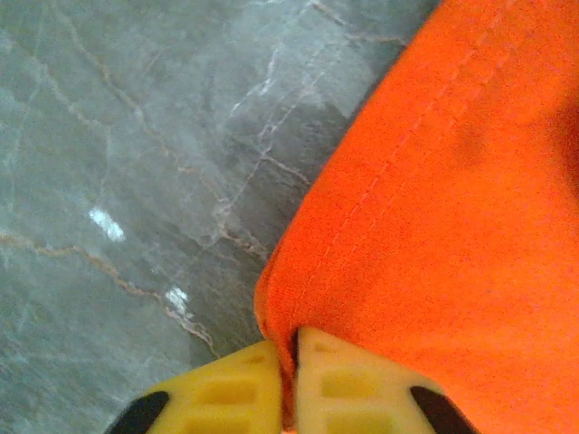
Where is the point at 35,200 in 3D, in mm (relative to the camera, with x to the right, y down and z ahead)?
(-62, -4, 87)

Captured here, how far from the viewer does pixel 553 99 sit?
3.06 inches

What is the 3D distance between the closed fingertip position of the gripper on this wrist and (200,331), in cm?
2.4

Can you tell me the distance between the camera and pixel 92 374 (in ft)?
0.32

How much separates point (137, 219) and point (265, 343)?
44 millimetres

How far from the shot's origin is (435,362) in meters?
0.09

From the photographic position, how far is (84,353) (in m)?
0.10

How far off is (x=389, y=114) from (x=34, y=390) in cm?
11.7

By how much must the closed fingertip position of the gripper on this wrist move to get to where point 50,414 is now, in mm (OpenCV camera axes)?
(-67, 20, 5)

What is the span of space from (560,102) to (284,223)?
0.221 ft

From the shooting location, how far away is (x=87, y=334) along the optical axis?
9.4cm

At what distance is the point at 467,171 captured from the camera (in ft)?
0.26

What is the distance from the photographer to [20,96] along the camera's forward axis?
8.3cm

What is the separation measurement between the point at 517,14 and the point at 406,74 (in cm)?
2.7

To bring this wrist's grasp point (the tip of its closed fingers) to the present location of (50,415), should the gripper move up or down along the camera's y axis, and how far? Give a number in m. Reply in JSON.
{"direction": "down", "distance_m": 0.020}

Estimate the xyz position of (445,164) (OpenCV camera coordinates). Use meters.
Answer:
(0.036, -0.012, 0.080)

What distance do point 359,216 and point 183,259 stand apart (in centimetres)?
4.5

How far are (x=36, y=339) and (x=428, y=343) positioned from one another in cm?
10.2

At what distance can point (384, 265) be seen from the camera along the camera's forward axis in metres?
0.08

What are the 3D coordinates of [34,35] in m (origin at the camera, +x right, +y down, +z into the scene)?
(-0.057, -0.042, 0.080)

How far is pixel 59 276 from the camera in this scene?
0.298 feet

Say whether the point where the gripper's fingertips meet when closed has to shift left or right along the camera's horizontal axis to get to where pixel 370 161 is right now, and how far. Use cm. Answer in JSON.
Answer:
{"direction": "right", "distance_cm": 1.8}
